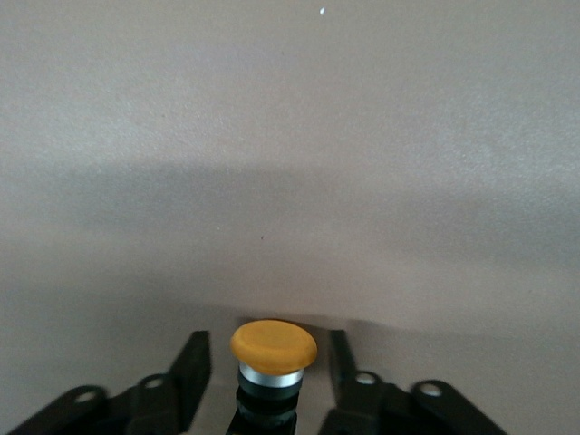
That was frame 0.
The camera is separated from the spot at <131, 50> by 16.5 cm.
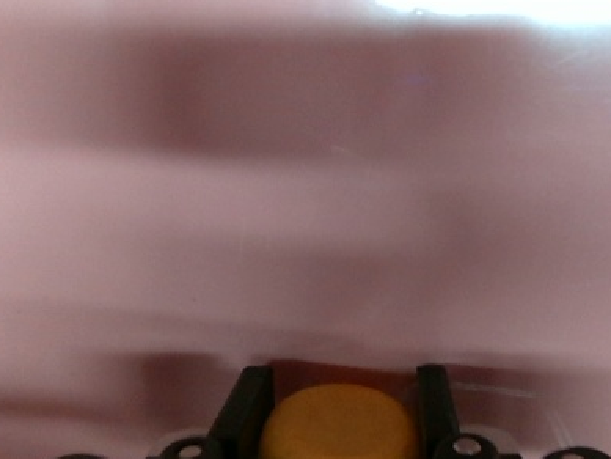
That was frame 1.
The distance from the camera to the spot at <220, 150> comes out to 14.8 cm.
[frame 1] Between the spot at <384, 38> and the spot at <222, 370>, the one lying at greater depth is the spot at <222, 370>.
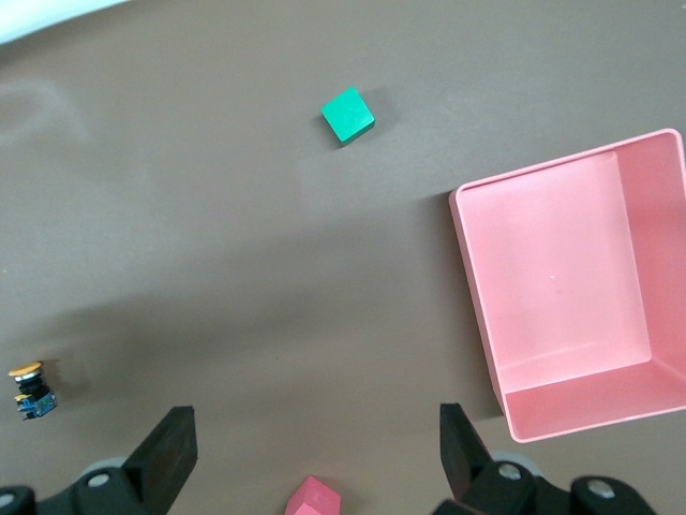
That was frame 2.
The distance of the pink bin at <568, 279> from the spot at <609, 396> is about 15.7 cm.
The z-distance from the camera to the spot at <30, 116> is 56.8 cm.
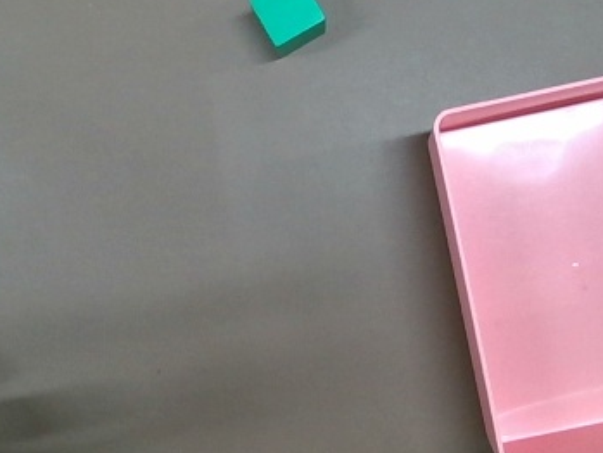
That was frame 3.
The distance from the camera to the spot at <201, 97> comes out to 61.9 cm.
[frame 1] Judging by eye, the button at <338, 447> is 13.4 cm from the camera.
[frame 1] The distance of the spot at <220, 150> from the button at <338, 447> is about 7.3 cm.
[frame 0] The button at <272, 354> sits 14.0 cm from the camera.
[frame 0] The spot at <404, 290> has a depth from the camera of 16.1 cm.
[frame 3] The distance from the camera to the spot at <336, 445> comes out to 63.5 cm.
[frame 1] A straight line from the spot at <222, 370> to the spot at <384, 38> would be 9.5 cm long.
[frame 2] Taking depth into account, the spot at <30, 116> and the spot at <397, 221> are 52.6 cm apart.
